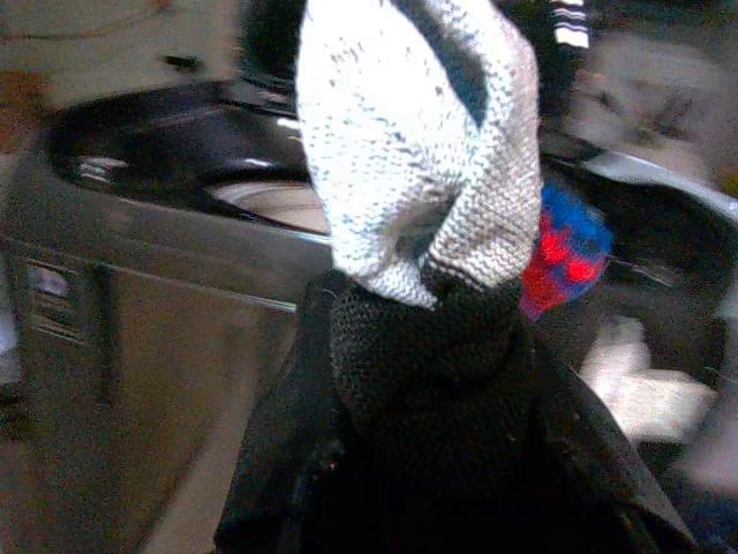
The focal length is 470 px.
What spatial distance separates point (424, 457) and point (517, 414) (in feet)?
0.043

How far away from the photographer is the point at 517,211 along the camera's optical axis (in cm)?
5.9

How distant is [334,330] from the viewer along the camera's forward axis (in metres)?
0.062

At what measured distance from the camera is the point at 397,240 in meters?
0.060

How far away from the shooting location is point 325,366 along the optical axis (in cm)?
6.3

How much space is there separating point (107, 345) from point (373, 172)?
1.072 ft

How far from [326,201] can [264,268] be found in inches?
9.52

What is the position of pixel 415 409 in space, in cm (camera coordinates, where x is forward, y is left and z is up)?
(5.8, -0.6, -1.7)

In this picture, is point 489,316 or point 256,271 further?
point 256,271

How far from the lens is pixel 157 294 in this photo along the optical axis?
0.303 meters

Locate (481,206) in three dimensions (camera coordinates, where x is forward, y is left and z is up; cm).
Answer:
(5.7, -1.4, 0.8)

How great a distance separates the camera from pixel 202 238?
292 millimetres

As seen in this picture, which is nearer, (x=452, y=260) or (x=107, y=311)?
(x=452, y=260)

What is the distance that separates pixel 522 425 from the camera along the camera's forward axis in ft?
0.198

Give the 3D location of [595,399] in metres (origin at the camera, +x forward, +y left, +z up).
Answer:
(0.064, -0.031, -0.018)

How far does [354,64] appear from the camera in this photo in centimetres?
5.6

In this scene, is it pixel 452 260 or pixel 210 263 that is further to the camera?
pixel 210 263

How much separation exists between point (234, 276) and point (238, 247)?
1.9cm

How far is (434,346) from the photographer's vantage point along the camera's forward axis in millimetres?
58

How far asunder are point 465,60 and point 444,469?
0.167ft

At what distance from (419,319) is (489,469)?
0.070ft
